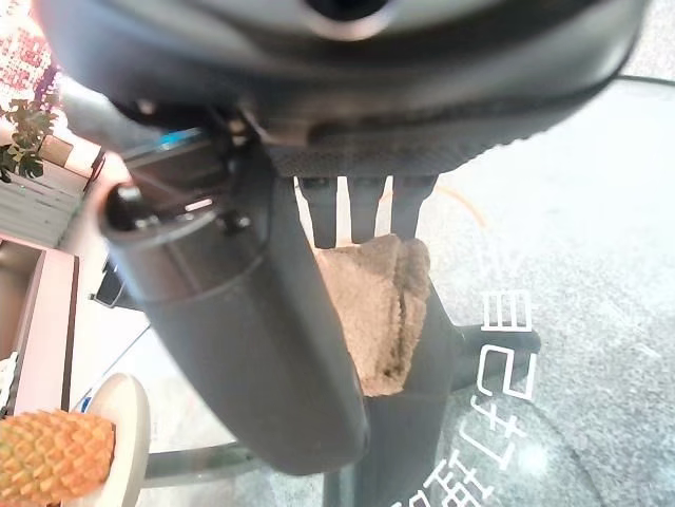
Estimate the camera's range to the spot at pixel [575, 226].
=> 6.1in
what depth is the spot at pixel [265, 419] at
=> 2.6in
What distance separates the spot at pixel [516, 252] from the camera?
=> 6.7in
